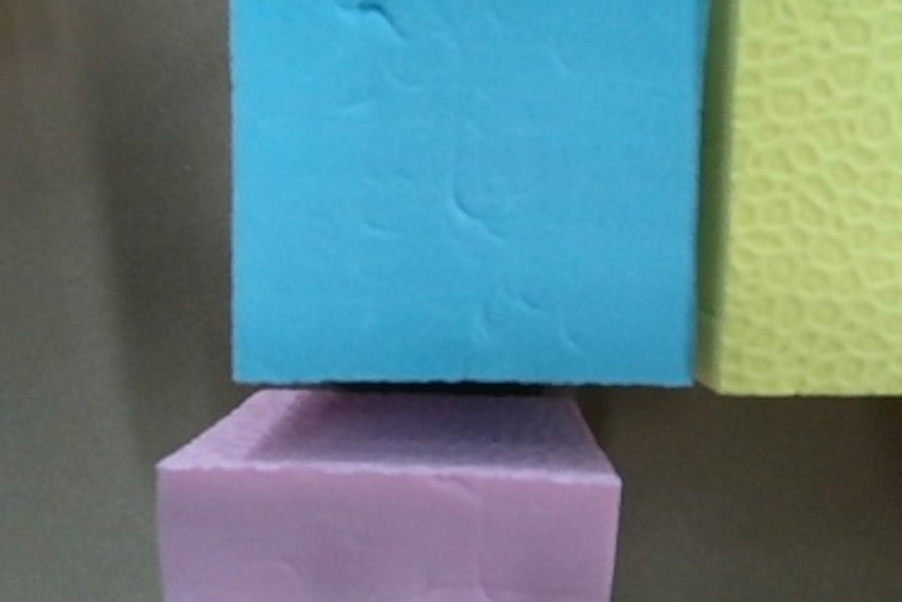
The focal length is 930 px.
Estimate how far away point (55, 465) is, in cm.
17.9
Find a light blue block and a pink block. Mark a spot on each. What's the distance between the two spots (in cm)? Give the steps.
Light blue block: at (470, 74), depth ~ 11.0 cm
Pink block: at (389, 562), depth ~ 11.8 cm
Difference across the image ~ 6.1 cm
Depth difference = 11.8 - 11.0 = 0.8 cm
Total distance = sqrt(difference across the image**2 + depth difference**2) = sqrt(6.1**2 + 0.8**2) = 6.2 cm
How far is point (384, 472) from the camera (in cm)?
11.6
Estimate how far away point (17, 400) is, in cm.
17.7
